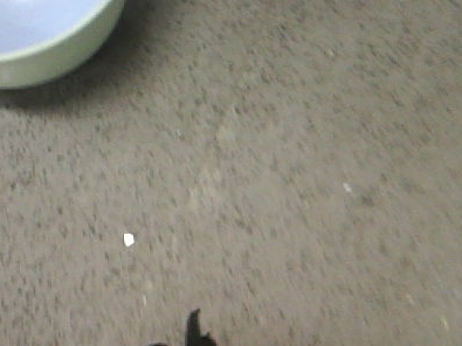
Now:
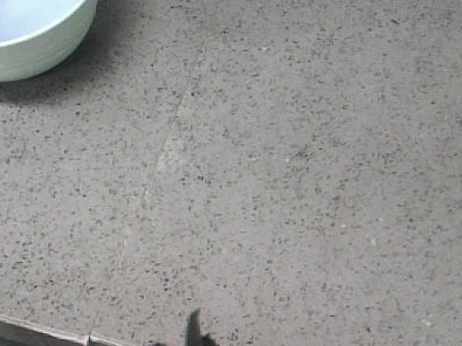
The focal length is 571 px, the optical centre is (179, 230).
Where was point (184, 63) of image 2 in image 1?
[230, 68]
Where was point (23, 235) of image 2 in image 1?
[27, 282]
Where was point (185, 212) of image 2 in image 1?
[218, 267]
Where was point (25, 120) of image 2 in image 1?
[35, 134]
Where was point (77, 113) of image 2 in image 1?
[97, 128]
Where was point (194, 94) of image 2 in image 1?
[240, 111]
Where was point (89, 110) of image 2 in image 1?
[111, 125]
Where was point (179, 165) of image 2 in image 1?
[215, 205]
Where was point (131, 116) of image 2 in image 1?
[161, 135]
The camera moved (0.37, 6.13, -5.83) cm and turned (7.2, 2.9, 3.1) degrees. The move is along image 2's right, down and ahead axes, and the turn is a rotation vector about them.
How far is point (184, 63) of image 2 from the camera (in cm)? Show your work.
Match in image 1: (230, 68)
Lens distortion: small
Without the rotation = (230, 68) rotated by (-7.2, -2.9, -3.1) degrees = (193, 142)
Parallax in y = 142 - 63 = 79 px
Pixels from centre = 142 - 230 = -88 px
Depth = (focal length · move down - pixels from centre · move ahead) / parallax = (571 · 6.13 - (-88) · (-5.83)) / 79 = (3500.23 - 513.04) / 79 = 2987.19 / 79 = 37.8 cm
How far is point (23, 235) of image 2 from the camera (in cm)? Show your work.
Match in image 1: (27, 282)
Lens distortion: small
Without the rotation = (27, 282) rotated by (-7.2, -2.9, -3.1) degrees = (-3, 366)
Parallax in y = 366 - 235 = 131 px
Pixels from centre = 366 - 230 = 136 px
Depth = (focal length · move down - pixels from centre · move ahead) / parallax = (571 · 6.13 - 136 · (-5.83)) / 131 = (3500.23 - (-792.88)) / 131 = 4293.11 / 131 = 32.8 cm
